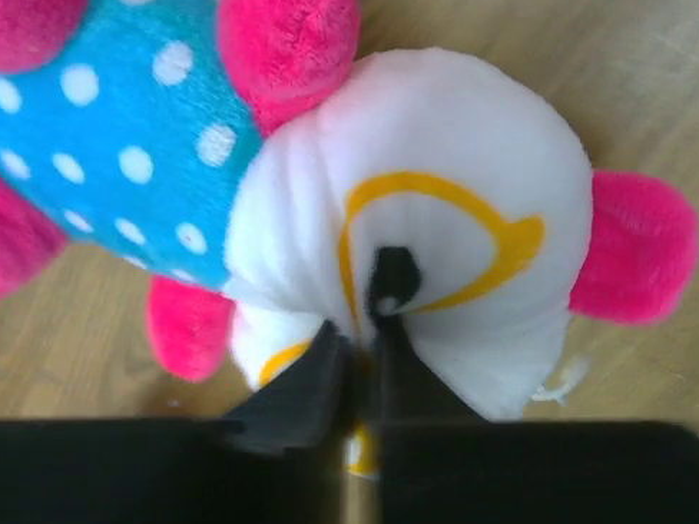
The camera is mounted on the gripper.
Check whether the distance from the camera to pixel (40, 9) exceeds 2 inches.
(A) Yes (B) No
Answer: A
Please report the distance between the lens and pixel (60, 3).
(A) 8 inches (B) 4 inches
Answer: B
Say which is nearer to the lens: pixel (324, 466) or pixel (565, 43).
(A) pixel (324, 466) (B) pixel (565, 43)
Answer: A
what is distance of pixel (586, 216) to the camera
(A) 9 inches (B) 2 inches (C) 1 inch (D) 5 inches
Answer: D
depth from camera for pixel (248, 33)
(A) 4 inches (B) 3 inches
Answer: A
